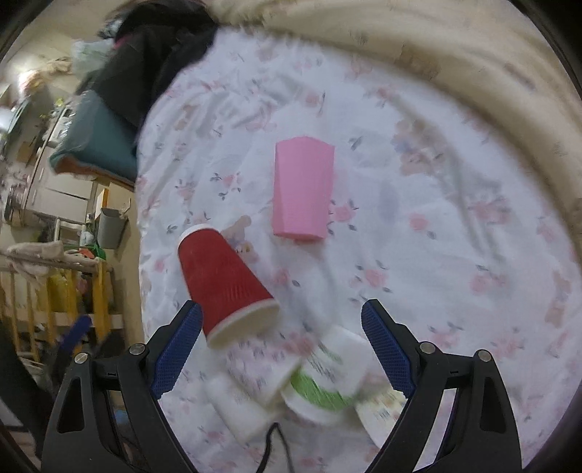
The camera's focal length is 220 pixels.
depth to the spot at pixel (327, 365): 167mm
direct distance the spot at pixel (337, 406)–the spot at pixel (235, 134): 362mm
the spot at pixel (337, 406) vs the spot at pixel (235, 134) nearer: the spot at pixel (337, 406)
the paper cups seen at (313, 382) distance from lens: 165mm
